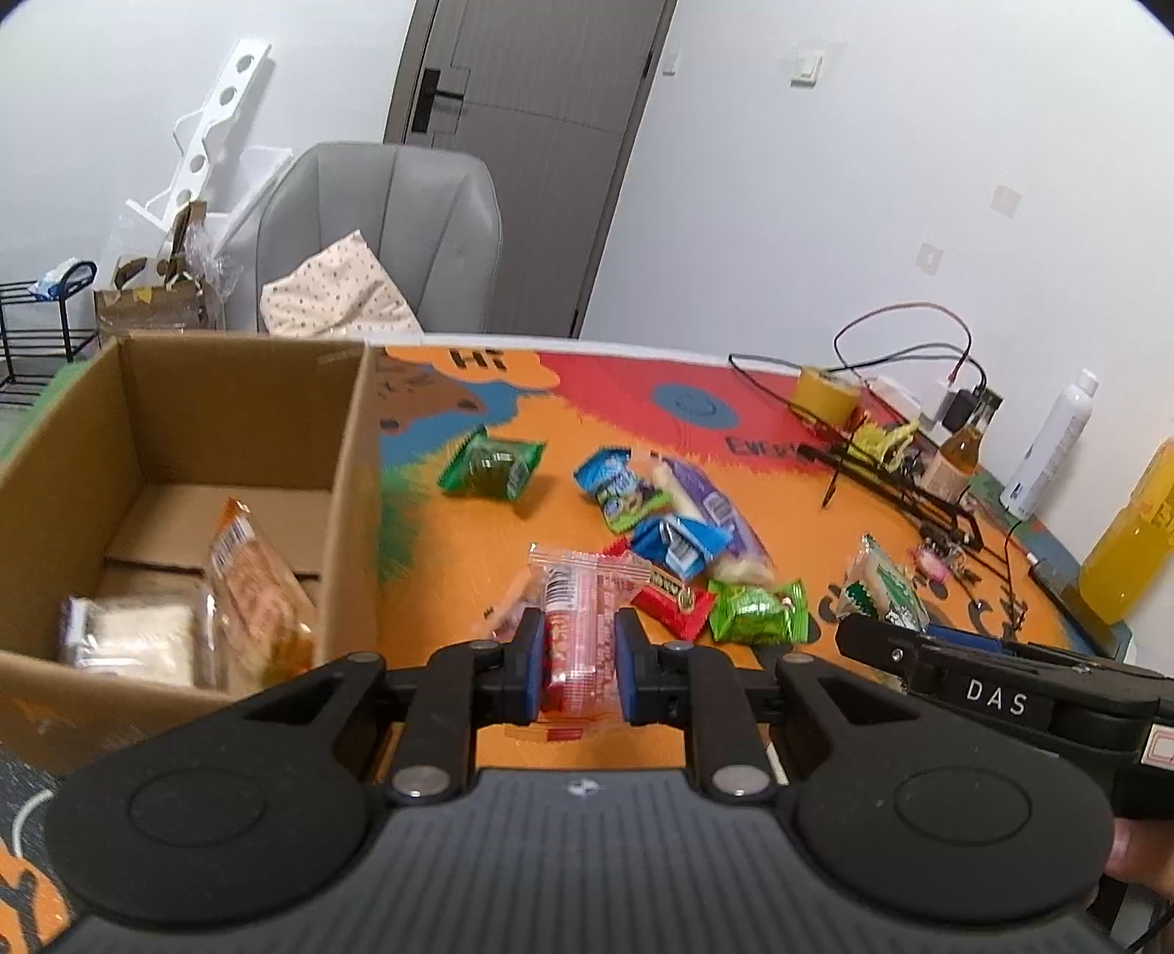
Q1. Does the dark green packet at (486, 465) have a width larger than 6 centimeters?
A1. no

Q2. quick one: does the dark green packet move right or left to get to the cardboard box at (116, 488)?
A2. left

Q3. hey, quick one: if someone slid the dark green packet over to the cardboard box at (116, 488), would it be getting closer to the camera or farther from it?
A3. closer

